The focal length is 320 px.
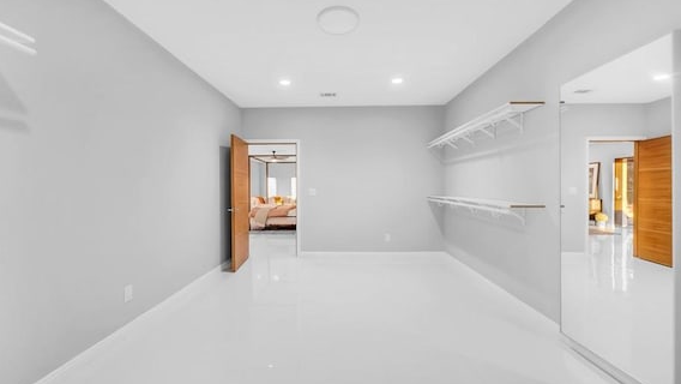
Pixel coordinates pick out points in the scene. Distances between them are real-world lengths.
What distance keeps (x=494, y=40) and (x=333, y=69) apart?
1561 millimetres

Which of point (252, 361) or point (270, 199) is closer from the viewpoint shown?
point (252, 361)

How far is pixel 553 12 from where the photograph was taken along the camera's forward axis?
2.39 meters

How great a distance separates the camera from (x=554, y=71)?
247 cm

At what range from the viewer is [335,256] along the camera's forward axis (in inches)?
203

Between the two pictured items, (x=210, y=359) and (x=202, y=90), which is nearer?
(x=210, y=359)

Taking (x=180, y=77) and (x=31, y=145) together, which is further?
(x=180, y=77)

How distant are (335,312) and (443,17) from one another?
102 inches

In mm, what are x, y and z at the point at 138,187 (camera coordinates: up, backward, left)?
(34, -2583, 1664)

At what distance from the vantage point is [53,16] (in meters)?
1.81

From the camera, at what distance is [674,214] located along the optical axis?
1.55m

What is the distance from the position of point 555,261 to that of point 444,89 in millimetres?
2593

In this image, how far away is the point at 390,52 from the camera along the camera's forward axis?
3.04m

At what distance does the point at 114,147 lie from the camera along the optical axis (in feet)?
7.51

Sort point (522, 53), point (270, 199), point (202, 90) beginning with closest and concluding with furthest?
point (522, 53), point (202, 90), point (270, 199)

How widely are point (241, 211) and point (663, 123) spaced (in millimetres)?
4427

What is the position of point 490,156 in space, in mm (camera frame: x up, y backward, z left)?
(393, -3579, -1673)

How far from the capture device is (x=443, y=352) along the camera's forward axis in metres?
2.18

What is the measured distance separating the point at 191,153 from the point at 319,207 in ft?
7.42

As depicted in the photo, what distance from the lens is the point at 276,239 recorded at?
22.6 feet

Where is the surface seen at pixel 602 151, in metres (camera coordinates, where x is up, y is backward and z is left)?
(0.25, -1.99, -1.61)

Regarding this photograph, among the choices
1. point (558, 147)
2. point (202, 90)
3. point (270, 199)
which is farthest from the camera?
point (270, 199)

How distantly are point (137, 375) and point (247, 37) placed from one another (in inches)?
103
